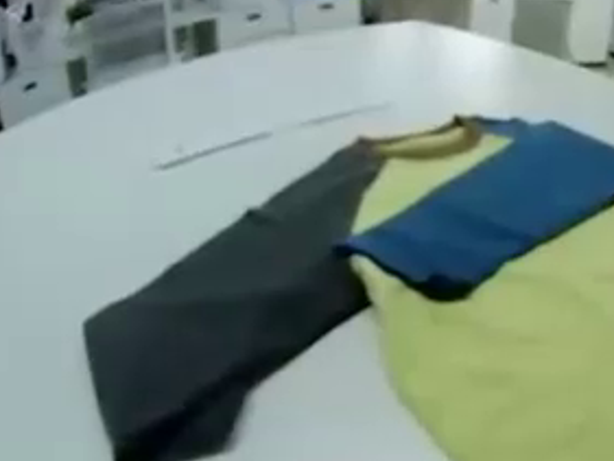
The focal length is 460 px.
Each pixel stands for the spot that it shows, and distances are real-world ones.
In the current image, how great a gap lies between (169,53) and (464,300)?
220.3 centimetres

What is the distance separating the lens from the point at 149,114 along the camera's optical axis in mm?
677

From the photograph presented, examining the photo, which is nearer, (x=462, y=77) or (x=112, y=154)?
(x=112, y=154)

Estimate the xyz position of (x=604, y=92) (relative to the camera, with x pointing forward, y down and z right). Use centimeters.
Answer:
(58.7, -23.1, 43.3)

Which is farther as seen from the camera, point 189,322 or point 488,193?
point 488,193

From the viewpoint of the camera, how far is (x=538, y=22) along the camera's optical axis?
363.8 centimetres

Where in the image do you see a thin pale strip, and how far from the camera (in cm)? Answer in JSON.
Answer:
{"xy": [217, 147], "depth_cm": 51.0}

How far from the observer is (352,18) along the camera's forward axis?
2431 millimetres

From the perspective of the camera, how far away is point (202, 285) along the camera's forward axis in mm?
302

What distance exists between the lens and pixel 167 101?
720 millimetres

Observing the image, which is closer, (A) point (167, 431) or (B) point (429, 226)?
(A) point (167, 431)

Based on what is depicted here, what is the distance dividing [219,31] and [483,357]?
7.710 ft

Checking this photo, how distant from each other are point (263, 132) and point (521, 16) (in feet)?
13.917

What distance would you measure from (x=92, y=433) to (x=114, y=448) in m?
0.032

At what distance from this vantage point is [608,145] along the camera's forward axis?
0.389m

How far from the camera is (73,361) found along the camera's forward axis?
27.7cm

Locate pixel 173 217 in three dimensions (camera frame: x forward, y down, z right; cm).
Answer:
(39.8, -1.4, -11.8)

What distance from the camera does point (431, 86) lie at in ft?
2.015
